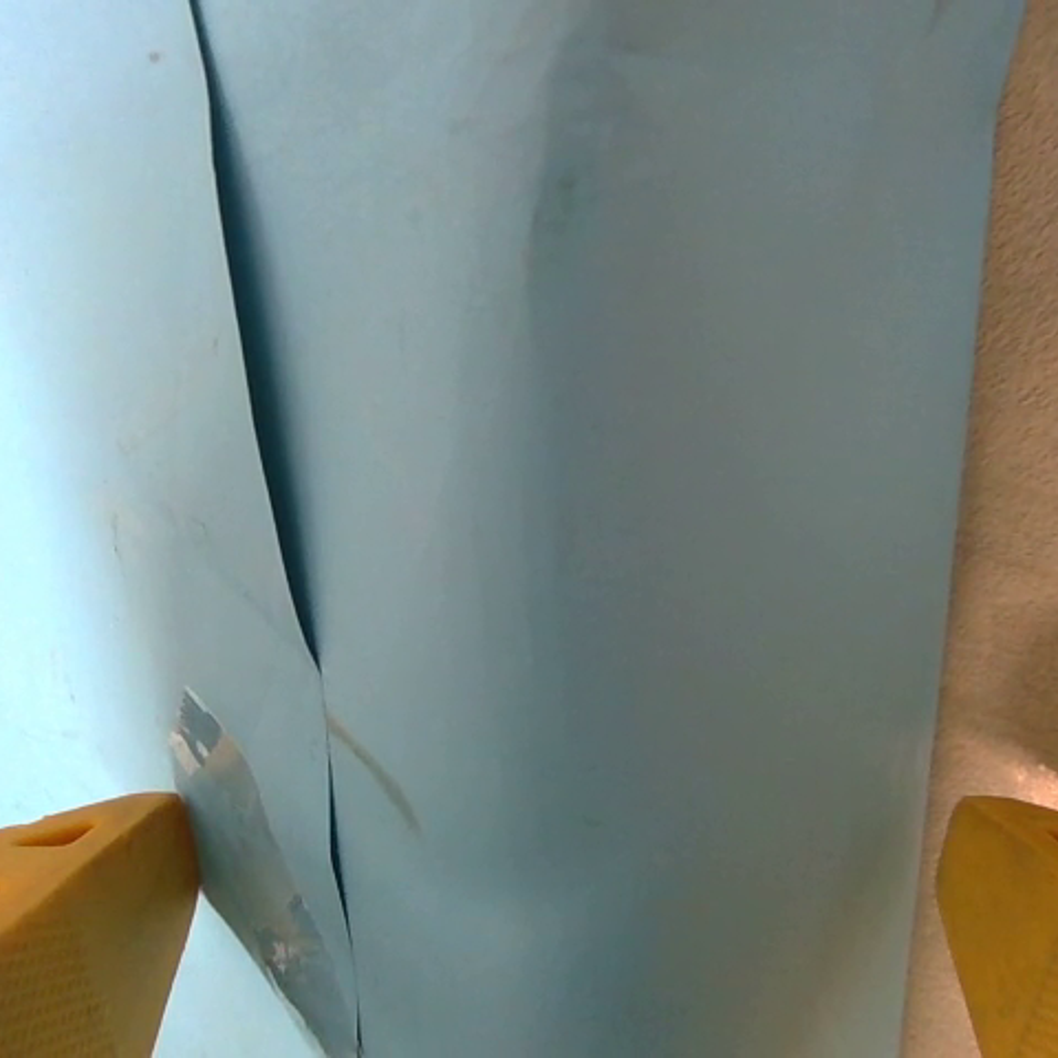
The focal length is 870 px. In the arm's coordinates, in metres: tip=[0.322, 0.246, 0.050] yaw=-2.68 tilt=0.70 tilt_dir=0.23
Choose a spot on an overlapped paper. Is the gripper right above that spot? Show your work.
Overlapped paper: pixel (613, 488)
Where the gripper would land: (569, 836)
Offset right in the image ≈ 0.014 m
Offset up in the image ≈ 0.044 m
Image right, in the arm's axes = (cos(yaw), sin(yaw)) = (cos(-2.68), sin(-2.68)) = (-0.895, -0.445)
Image up, in the arm's axes = (-sin(yaw), cos(yaw)) = (0.445, -0.895)
Move = offset right * image right + offset up * image up = 0.014 * (-0.895, -0.445) + 0.044 * (0.445, -0.895) = (0.007, -0.046) m
Target = tip + move = (0.322, 0.246) + (0.007, -0.046) = (0.329, 0.200) m
Distance to move = sqrt(0.007^2 + (-0.046)^2) = 0.047 m
Lined up (within 0.02 m)? 0.047 >= 0.02, so no
